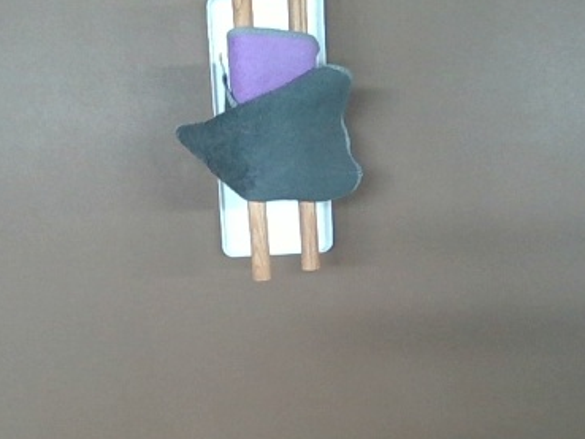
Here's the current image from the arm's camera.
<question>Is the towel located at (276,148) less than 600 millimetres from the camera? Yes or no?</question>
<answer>yes</answer>
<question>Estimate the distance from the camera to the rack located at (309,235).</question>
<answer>500 millimetres</answer>
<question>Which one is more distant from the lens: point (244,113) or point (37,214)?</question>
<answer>point (37,214)</answer>
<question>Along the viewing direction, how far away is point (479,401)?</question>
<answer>621 millimetres</answer>
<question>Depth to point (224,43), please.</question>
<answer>574 millimetres</answer>
